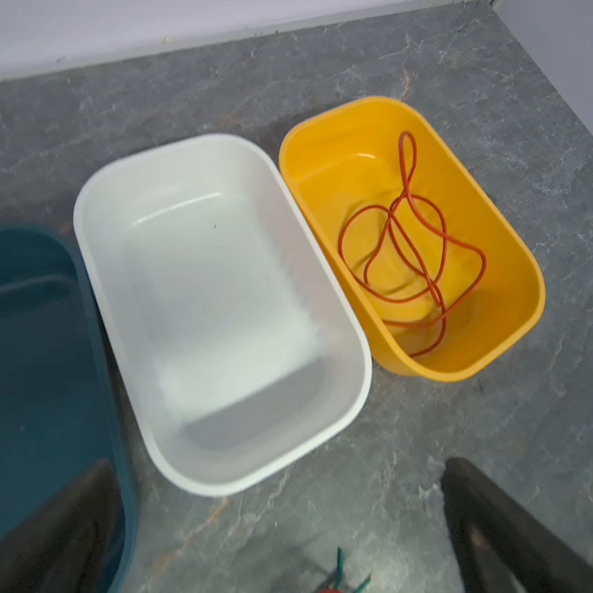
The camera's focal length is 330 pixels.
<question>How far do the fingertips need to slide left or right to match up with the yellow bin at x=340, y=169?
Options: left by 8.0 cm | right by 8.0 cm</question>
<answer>right by 8.0 cm</answer>
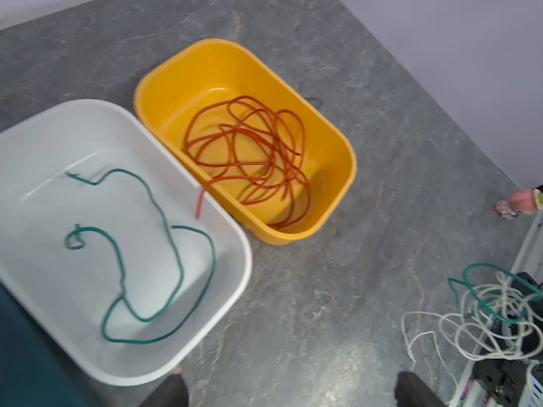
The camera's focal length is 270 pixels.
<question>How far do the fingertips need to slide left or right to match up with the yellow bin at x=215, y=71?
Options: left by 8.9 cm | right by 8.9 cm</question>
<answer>left by 8.9 cm</answer>
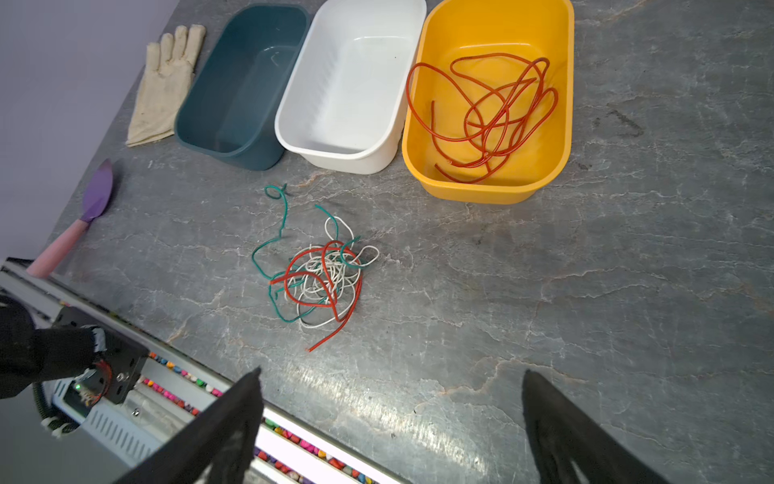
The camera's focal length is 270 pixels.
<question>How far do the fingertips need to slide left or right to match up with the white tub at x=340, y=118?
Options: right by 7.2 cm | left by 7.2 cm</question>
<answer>left by 7.2 cm</answer>
